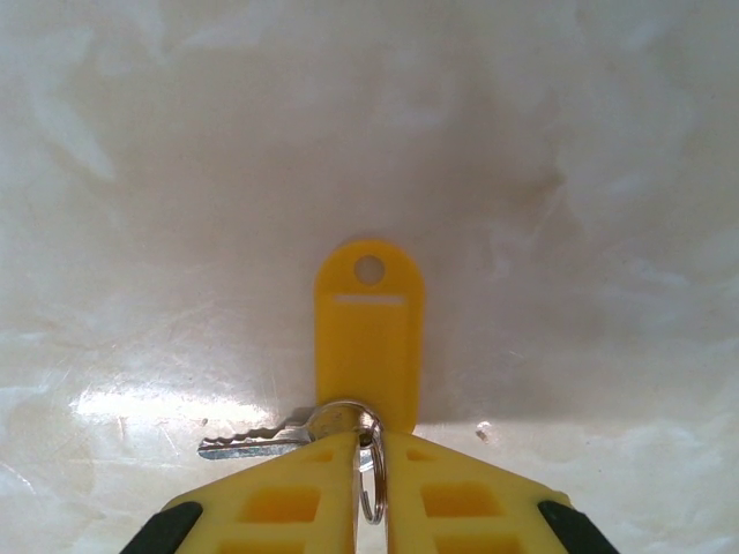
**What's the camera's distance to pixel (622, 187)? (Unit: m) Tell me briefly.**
Somewhere near 0.088 metres.

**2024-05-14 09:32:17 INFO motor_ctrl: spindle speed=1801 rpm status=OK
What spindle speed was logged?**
1801 rpm

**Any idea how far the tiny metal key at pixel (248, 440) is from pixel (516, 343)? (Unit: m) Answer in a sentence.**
They're about 0.063 metres apart.

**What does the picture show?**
A yellow gripper is at a metal ring with a small silver key, next to a yellow plastic tag on a shiny, pale marbled surface.

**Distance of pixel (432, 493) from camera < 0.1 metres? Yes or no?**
Yes.

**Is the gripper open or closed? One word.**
Closed

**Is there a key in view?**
Yes, there is.

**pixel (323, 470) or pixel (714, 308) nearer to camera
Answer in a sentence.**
Pixel (323, 470) is closer to the camera.

